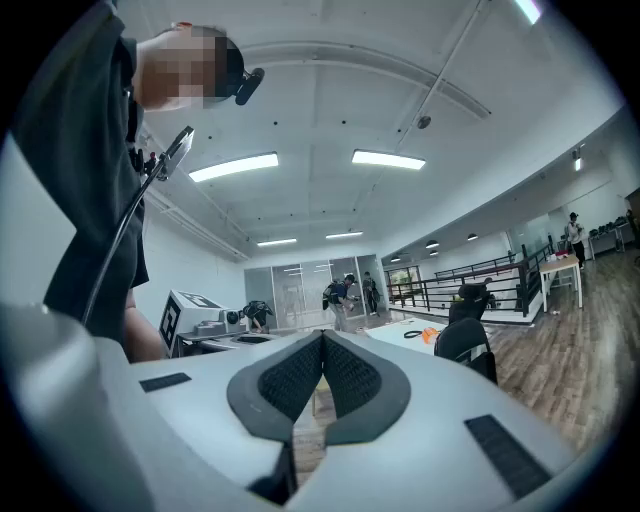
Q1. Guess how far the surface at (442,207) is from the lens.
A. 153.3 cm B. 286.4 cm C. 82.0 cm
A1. B

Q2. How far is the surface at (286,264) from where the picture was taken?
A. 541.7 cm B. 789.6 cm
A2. A

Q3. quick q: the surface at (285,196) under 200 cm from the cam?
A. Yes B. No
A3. B

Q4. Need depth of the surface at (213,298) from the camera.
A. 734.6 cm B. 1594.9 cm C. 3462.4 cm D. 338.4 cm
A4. D

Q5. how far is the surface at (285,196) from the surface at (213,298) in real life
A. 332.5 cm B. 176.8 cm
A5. A

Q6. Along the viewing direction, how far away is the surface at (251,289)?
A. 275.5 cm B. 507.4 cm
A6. B

